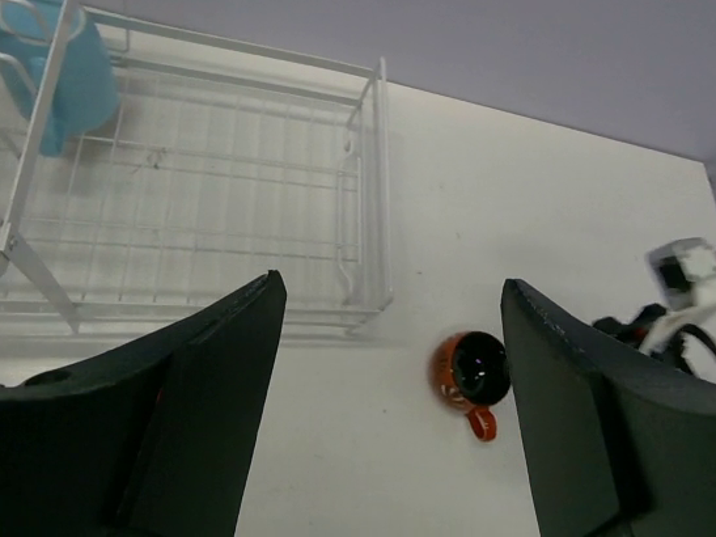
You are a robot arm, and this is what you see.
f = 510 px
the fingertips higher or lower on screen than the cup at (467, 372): Higher.
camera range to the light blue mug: 44 cm.
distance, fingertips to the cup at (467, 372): 42 cm.
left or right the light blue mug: Left.
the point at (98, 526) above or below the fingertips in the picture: Below.
